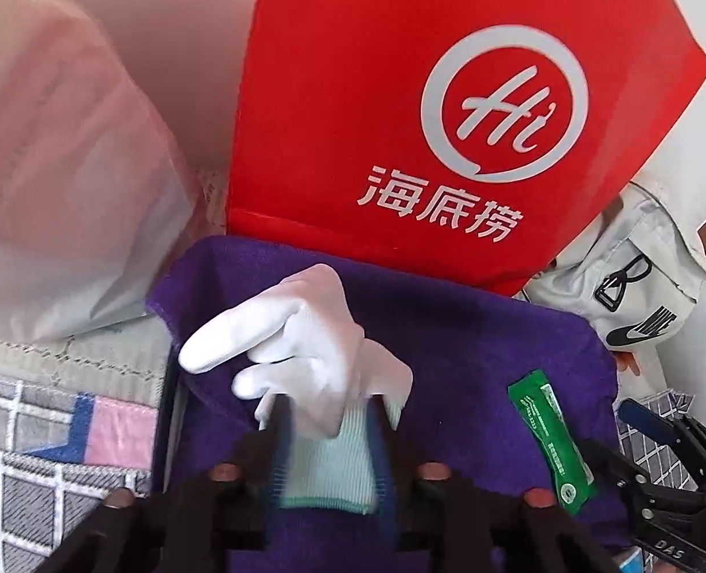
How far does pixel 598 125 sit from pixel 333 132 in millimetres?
134

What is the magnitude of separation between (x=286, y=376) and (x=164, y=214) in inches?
4.12

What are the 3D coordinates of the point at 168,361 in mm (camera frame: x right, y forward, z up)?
(-84, 143, -33)

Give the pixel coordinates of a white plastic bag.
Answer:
(18, 146)

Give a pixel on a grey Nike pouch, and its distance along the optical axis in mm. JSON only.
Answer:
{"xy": [631, 284], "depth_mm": 251}

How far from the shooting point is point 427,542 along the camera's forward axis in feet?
0.208

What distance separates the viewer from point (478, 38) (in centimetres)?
10.5

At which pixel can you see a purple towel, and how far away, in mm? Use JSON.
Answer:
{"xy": [477, 353], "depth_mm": 246}

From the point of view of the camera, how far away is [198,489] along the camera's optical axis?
0.215 ft

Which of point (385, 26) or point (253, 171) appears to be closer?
point (385, 26)

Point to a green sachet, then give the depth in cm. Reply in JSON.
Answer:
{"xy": [552, 443], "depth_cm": 22.1}

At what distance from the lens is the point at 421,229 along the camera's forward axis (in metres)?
0.195

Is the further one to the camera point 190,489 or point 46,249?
point 46,249

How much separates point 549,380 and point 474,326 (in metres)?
0.094

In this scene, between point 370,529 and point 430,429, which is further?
point 430,429

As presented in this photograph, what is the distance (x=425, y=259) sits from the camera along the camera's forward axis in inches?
8.55

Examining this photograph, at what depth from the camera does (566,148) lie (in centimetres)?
14.7

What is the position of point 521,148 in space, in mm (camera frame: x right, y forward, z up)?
(82, 149, 68)

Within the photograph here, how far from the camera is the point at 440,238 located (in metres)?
0.202

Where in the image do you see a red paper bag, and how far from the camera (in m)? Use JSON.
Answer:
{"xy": [391, 89], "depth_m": 0.127}

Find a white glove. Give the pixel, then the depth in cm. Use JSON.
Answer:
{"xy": [310, 331], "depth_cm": 13.7}

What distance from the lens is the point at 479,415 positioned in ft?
0.717

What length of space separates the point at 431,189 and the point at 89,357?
8.06 inches
